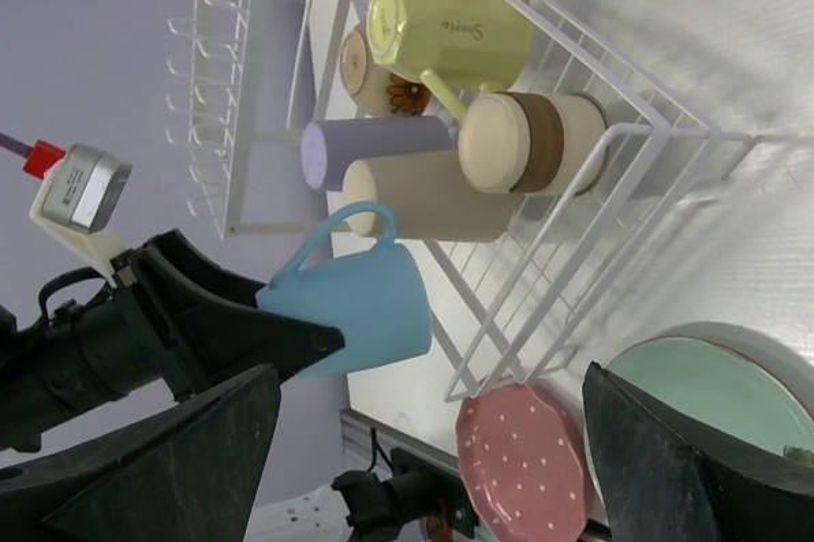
<question>How far do the fingertips need to slide left or right to match up with the light-blue cup at [369, 294]?</question>
<answer>0.046 meters to the left</answer>
<question>How big is the gap between the gripper tips and the yellow-green cup at [447, 37]?</question>
<answer>approx. 0.323 meters</answer>
<question>Compute the depth of the light-blue cup at [369, 294] in camera coordinates.</question>
<answer>approx. 0.342 meters</answer>
